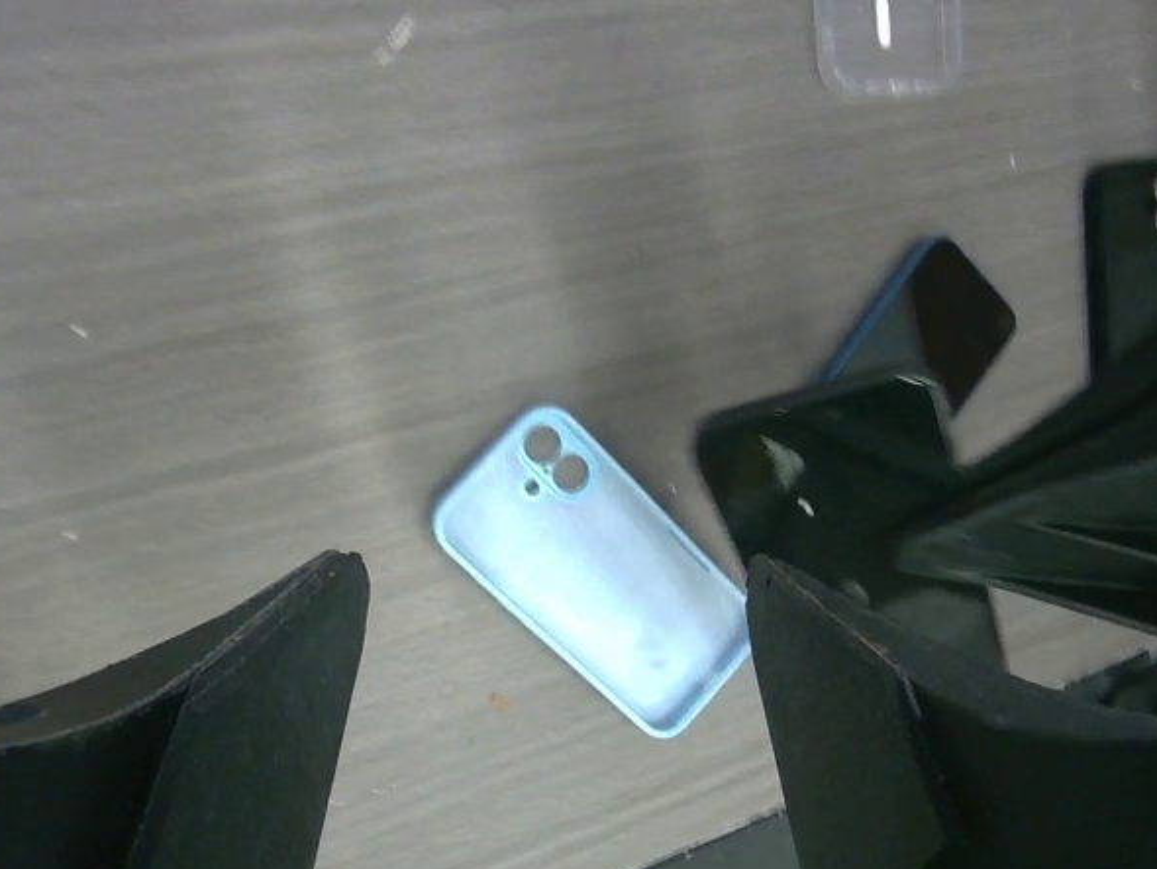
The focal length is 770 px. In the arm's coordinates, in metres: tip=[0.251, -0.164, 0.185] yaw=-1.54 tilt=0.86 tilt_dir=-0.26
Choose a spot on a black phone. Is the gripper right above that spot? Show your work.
Black phone: at (1140, 201)
Where the gripper would land: (423, 494)
Offset right in the picture ≈ 0.386 m
Offset up in the picture ≈ 0.150 m
Picture right, in the arm's axes = (cos(yaw), sin(yaw)) = (cos(-1.54), sin(-1.54)) = (0.031, -1.000)
Picture up, in the arm's axes = (-sin(yaw), cos(yaw)) = (1.000, 0.031)
Move = offset right · picture right + offset up · picture up = 0.386 · (0.031, -1.000) + 0.150 · (1.000, 0.031) = (0.162, -0.381) m
Goal = tip + move = (0.251, -0.164) + (0.162, -0.381) = (0.413, -0.545) m
Distance to move = √(0.162² + (-0.381)²) = 0.414 m
Lined up (within 0.02 m)? 0.414 ≥ 0.02, so no
